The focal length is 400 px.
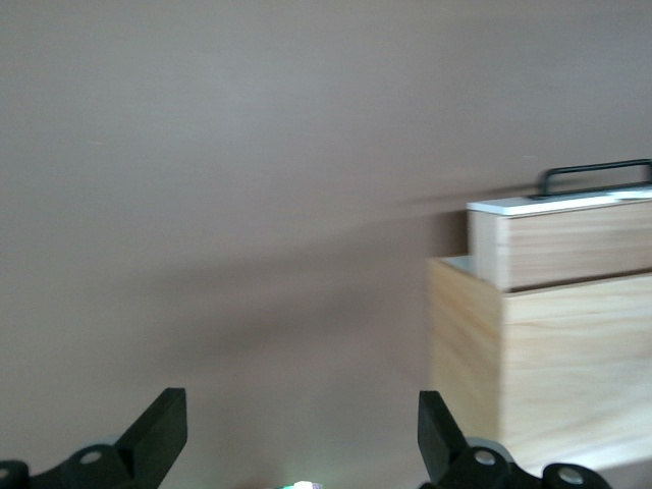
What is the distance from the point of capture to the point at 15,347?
548 millimetres

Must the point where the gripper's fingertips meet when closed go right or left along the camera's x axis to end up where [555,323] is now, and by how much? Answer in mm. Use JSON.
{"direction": "right", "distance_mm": 276}

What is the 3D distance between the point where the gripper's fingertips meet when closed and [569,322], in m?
0.419

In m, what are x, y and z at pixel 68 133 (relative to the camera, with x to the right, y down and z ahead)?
(-0.336, -0.149, 0.505)

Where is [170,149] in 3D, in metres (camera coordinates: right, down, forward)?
(-0.214, -0.135, 0.532)

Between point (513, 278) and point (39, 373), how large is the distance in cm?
65.8

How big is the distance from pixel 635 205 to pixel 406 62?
35.0 centimetres

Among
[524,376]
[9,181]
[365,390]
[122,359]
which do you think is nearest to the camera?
[524,376]

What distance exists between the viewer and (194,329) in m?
0.589

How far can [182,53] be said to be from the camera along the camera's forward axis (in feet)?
1.673

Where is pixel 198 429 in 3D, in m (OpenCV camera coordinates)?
(-0.208, 0.287, 0.623)

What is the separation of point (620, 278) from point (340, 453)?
0.507 metres

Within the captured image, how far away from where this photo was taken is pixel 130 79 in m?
0.506

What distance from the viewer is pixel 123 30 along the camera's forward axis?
1.616 feet

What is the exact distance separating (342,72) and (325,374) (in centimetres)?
46.2

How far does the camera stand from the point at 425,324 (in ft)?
2.168

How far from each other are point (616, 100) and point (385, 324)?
0.524 metres

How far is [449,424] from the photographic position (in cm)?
12.3

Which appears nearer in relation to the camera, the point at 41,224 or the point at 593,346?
the point at 593,346

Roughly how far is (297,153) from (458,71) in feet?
0.883

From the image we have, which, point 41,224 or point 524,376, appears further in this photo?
point 41,224

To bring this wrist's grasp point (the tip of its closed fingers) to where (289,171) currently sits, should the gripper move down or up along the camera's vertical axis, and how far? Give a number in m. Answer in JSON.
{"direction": "up", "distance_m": 0.173}

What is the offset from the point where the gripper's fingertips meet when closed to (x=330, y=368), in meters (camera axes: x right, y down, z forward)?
(0.013, 0.133, 0.480)

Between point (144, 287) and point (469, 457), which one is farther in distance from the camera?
point (144, 287)

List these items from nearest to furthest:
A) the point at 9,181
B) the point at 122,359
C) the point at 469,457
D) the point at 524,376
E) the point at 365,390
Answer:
the point at 469,457
the point at 524,376
the point at 9,181
the point at 122,359
the point at 365,390

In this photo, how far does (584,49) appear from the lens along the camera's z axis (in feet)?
1.996

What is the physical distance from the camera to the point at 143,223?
545mm
